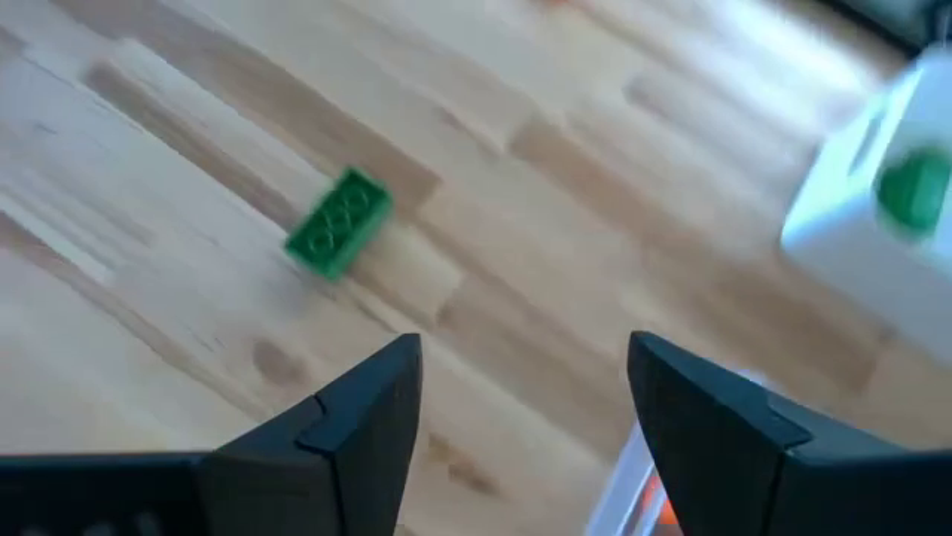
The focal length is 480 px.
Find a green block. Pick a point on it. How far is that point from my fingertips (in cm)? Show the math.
Where the fingertips would meet: pixel (532, 351), depth ≈ 10.9 cm
Green block: pixel (329, 238), depth ≈ 28.0 cm
Ahead = object depth - fingertip depth = 28.0 - 10.9 = 17.1 cm
Right of the fingertips ≈ -10.1 cm
Down from the fingertips ≈ -3.6 cm
Straight-line distance = sqrt(ahead^2 + right^2 + down^2) = sqrt(17.1^2 + (-10.1)^2 + (-3.6)^2) = 20.2 cm
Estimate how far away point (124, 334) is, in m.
0.271
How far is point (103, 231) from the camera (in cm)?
28.5
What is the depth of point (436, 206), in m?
0.316
